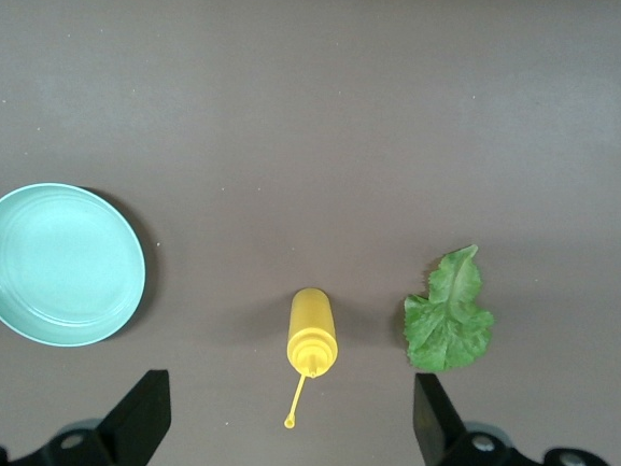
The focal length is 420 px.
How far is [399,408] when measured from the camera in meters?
0.558

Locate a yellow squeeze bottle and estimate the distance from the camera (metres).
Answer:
[311, 332], 0.395 metres

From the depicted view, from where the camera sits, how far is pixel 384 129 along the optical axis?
492 mm

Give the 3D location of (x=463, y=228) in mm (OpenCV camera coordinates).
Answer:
(191, -5, 514)

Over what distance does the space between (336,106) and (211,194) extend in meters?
0.182

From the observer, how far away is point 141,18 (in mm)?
469

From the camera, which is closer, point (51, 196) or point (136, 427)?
point (136, 427)

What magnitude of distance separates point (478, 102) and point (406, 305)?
10.28 inches

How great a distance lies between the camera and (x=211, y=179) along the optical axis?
501mm

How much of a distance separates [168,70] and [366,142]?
9.57 inches

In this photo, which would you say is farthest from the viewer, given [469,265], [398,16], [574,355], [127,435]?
[574,355]

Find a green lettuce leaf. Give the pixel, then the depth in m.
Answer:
(449, 319), 0.525 m

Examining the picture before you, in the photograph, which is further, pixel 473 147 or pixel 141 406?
pixel 473 147

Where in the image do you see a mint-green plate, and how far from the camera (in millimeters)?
(61, 265), 515 millimeters

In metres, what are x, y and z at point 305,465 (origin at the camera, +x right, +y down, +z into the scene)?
(-0.007, 0.320, 0.572)

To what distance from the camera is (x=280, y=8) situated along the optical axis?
0.467 meters

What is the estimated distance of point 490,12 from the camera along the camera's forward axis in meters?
0.469

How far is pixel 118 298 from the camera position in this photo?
1.703 feet

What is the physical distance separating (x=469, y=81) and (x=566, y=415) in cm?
47.0

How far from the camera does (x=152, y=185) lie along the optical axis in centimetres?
50.3
